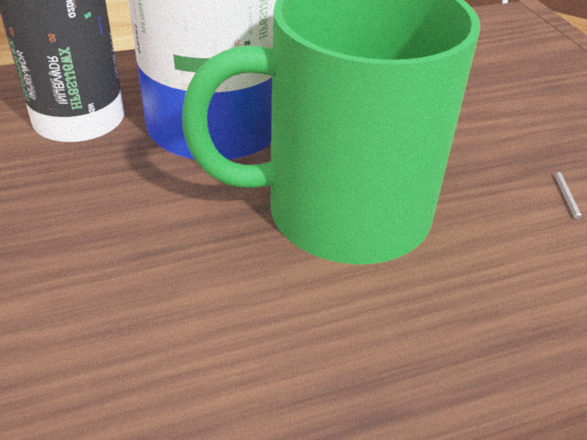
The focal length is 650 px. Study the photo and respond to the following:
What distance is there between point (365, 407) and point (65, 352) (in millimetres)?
112

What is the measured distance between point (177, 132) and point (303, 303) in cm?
11.5

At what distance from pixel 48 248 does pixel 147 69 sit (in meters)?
0.10

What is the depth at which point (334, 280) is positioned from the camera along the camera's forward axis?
0.27 meters

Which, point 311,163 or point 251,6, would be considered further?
point 251,6

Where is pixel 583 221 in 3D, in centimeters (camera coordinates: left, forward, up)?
(-13.6, 30.4, -0.1)

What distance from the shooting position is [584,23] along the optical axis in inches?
49.68

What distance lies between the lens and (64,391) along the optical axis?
0.23 metres

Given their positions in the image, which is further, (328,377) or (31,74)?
(31,74)

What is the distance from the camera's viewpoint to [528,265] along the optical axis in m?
0.28

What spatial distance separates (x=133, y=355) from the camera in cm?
24.0

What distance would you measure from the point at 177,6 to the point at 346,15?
0.07 metres

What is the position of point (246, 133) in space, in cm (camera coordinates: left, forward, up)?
(2.3, 32.3, 4.3)

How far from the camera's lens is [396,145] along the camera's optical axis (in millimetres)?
237

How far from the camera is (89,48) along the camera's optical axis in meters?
0.31

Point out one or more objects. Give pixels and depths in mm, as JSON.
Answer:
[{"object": "mug", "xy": [349, 119], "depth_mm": 230}]

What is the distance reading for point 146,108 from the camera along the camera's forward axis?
0.33m

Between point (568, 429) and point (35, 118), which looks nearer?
point (568, 429)
